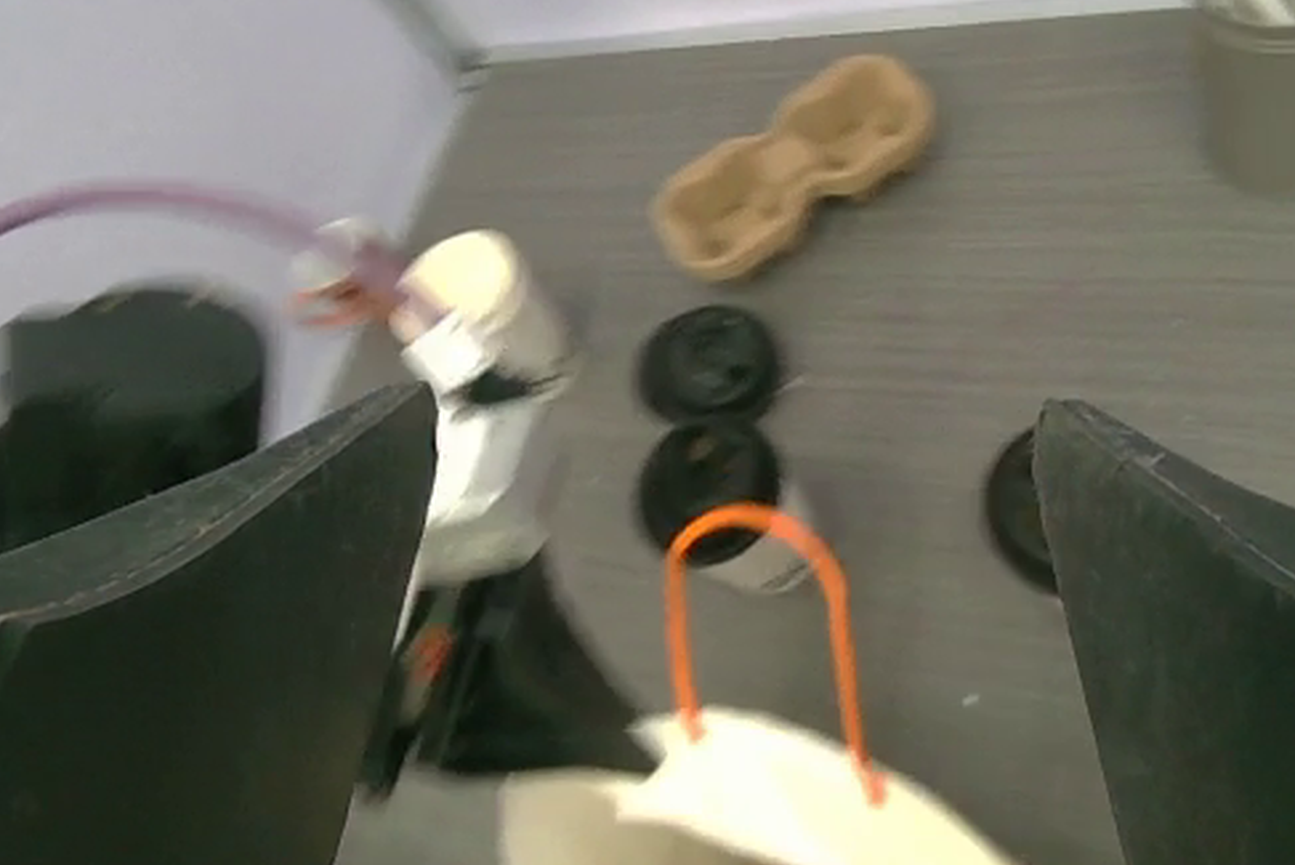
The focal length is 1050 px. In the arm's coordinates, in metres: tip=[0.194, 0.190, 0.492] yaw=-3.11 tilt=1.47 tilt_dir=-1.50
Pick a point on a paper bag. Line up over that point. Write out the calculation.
Paper bag: at (764, 829)
Going straight down, the gripper lands at: (1122, 832)
Error right in the picture ≈ -0.099 m
Error up in the picture ≈ -0.019 m
Picture right, in the arm's axes = (cos(yaw), sin(yaw)) = (cos(-3.11), sin(-3.11)) = (-1.000, -0.032)
Picture up, in the arm's axes = (-sin(yaw), cos(yaw)) = (0.032, -1.000)
Move = error right × picture right + error up × picture up = -0.099 × (-1.000, -0.032) + (-0.019) × (0.032, -1.000) = (0.098, 0.022) m
Target = tip + move = (0.194, 0.190) + (0.098, 0.022) = (0.292, 0.212) m
Length of the move = √(0.098² + 0.022²) = 0.100 m
Lined up already (within 0.02 m)? 0.100 ≥ 0.02, so no
